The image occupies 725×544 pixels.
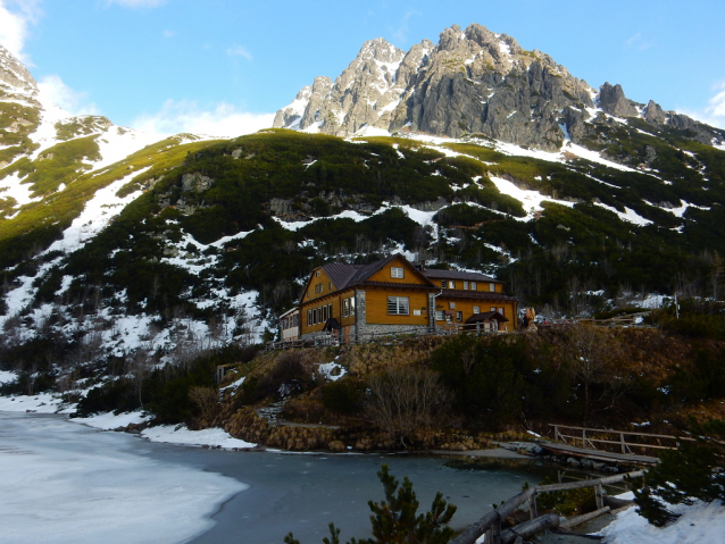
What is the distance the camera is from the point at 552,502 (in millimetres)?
10430

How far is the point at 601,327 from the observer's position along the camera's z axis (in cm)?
2780

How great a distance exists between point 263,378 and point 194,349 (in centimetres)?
3041

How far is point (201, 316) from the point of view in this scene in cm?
6875

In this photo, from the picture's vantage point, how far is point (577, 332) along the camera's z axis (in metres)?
26.3

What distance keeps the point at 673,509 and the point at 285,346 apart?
32480mm

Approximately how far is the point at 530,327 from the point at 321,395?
1497 cm

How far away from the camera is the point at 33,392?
198 ft

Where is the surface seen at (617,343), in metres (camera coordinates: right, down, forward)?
(15.39, 4.32, 27.05)

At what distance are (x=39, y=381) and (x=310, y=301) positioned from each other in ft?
151

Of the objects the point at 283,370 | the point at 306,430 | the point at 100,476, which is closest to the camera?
the point at 100,476

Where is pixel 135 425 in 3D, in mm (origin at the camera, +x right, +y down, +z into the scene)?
(-19773, 13380, 39094)

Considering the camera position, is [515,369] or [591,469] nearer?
[591,469]

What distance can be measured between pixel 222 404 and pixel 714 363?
3148 centimetres

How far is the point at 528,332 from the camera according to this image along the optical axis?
2781 centimetres

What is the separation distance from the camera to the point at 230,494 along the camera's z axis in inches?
625

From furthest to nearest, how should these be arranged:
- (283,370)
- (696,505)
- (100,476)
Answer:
1. (283,370)
2. (100,476)
3. (696,505)

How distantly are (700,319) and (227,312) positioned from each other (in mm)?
58412

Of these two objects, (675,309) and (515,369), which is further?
(675,309)

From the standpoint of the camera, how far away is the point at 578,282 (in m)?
63.7

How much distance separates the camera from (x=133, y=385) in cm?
4706

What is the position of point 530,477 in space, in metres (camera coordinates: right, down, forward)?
(6.14, 7.54, 16.42)

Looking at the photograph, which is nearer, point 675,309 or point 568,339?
point 568,339
